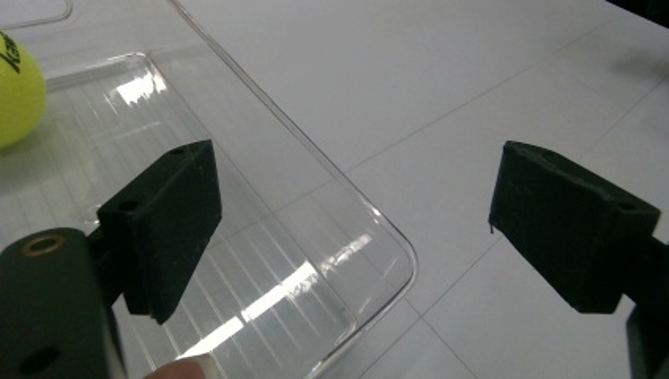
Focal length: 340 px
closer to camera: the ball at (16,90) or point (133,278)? point (133,278)
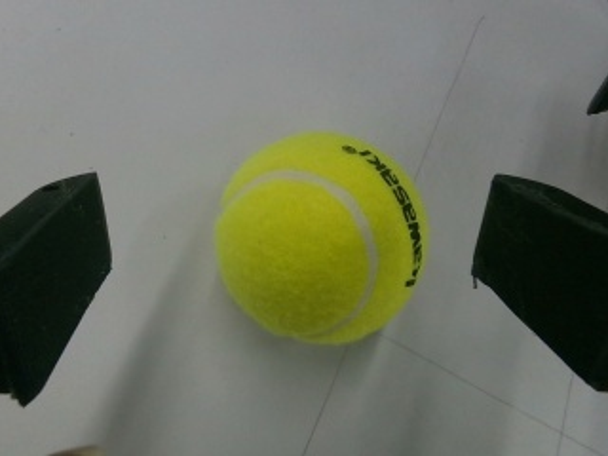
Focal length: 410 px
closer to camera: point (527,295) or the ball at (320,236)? point (527,295)
